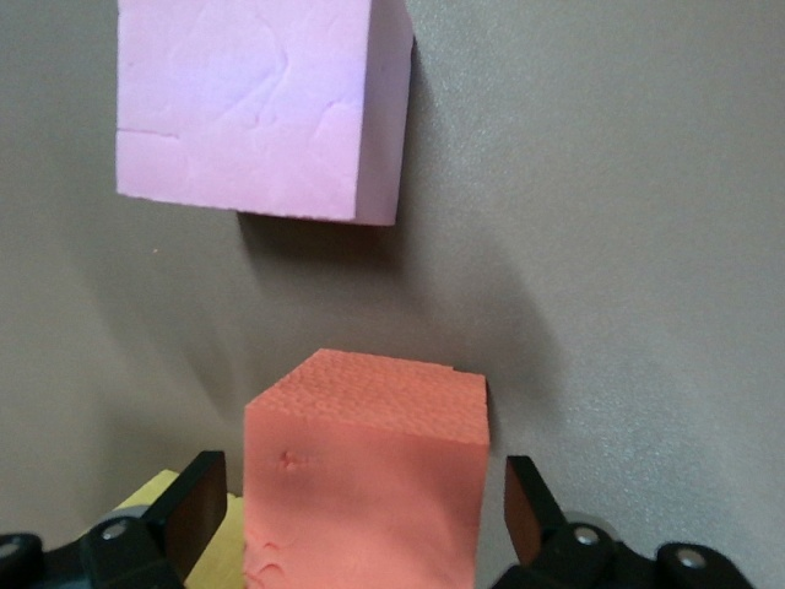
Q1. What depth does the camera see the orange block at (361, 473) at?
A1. I'd estimate 112 millimetres.

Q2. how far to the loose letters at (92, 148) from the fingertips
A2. I'd need a view that shows the loose letters, and this one doesn't.

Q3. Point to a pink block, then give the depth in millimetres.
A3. (252, 103), 105 millimetres

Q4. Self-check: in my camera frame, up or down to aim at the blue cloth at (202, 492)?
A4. I'd need a view that shows the blue cloth, and this one doesn't.

